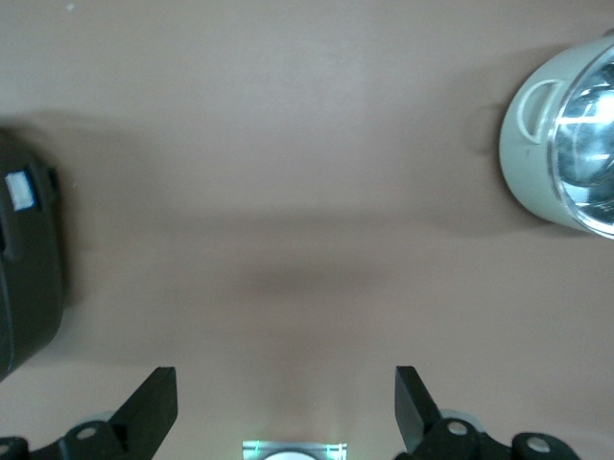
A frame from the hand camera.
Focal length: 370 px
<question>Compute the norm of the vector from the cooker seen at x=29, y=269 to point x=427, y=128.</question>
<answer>58.0 cm</answer>
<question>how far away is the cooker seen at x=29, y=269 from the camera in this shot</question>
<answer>48.3 cm</answer>
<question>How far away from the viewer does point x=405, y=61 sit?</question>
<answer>52.1 cm</answer>
